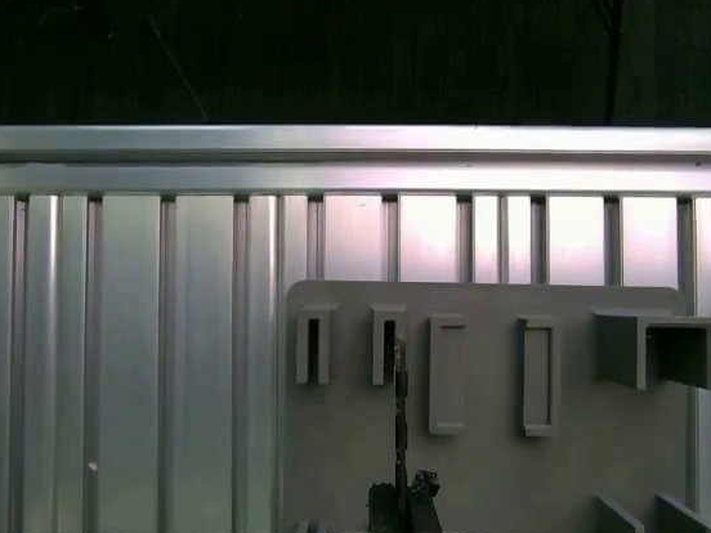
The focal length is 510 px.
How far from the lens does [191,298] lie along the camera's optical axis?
269 millimetres

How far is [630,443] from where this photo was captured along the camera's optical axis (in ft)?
0.835

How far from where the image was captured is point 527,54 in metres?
1.088

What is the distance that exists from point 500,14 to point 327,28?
368mm

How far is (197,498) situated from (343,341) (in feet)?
0.372

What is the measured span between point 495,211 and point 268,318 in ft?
0.433

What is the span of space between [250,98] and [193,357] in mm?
928

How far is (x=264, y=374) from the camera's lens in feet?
0.870

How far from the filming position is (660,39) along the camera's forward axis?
1.092 m

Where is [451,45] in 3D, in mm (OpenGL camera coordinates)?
(203, 466, -1092)

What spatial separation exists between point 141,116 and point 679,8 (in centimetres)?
117.5

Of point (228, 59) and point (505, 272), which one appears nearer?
point (505, 272)

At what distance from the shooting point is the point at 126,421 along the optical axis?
26.5 cm

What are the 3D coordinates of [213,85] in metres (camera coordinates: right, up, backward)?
(-0.301, 0.382, -1.098)

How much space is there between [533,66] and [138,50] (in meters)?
0.841

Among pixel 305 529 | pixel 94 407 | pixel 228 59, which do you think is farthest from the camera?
pixel 228 59

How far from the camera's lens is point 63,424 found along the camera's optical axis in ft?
0.872

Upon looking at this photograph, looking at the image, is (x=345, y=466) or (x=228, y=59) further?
(x=228, y=59)

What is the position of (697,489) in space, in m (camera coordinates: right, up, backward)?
(0.179, -0.117, -0.256)

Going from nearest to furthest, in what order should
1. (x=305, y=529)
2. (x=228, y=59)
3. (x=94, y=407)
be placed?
(x=305, y=529), (x=94, y=407), (x=228, y=59)

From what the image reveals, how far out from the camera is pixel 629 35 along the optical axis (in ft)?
3.583

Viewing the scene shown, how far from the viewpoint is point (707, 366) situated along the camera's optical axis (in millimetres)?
222
